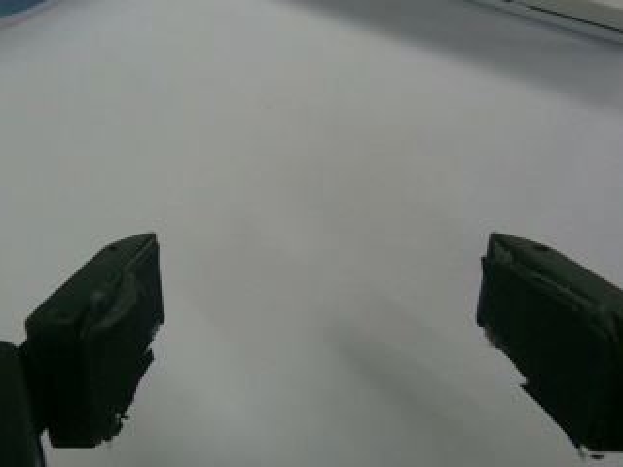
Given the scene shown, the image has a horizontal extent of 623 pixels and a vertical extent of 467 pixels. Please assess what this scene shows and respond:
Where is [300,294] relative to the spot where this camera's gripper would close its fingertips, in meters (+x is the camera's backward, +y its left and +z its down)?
(-0.052, 0.006, 0.017)

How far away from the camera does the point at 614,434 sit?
0.070 meters

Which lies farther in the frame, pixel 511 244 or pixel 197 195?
pixel 197 195

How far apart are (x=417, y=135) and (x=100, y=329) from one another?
165mm

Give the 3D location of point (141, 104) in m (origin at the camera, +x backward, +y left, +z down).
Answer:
(-0.224, 0.093, -0.071)

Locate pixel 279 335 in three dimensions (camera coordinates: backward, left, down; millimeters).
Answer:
(-158, 12, 38)

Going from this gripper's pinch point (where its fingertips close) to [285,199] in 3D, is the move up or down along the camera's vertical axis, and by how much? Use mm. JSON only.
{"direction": "up", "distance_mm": 21}

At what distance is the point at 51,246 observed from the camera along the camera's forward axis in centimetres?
18.6

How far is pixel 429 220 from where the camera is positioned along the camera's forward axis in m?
0.175

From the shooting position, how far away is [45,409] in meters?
0.064

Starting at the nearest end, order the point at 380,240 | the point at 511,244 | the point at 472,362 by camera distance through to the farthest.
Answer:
the point at 511,244
the point at 472,362
the point at 380,240

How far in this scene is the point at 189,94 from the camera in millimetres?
223

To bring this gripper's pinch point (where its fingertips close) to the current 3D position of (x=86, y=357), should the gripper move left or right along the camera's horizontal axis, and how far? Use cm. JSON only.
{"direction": "left", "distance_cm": 3.6}

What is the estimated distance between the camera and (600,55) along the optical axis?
0.207 meters

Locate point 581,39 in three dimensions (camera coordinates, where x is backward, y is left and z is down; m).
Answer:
(-0.212, -0.130, -0.094)

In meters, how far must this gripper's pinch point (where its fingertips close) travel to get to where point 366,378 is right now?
0.059

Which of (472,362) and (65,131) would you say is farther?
(65,131)

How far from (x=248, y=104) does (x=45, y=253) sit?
12.0 centimetres

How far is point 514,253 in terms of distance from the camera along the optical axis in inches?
3.50

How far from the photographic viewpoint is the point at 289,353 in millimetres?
154

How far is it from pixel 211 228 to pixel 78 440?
12.3 cm

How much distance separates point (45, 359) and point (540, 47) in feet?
0.790

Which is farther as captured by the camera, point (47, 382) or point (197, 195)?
point (197, 195)

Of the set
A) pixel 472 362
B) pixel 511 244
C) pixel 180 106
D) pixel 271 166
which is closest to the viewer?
pixel 511 244

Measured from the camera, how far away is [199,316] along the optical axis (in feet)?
0.539

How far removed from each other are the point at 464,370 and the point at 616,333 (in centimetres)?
8.7

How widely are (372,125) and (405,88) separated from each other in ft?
0.091
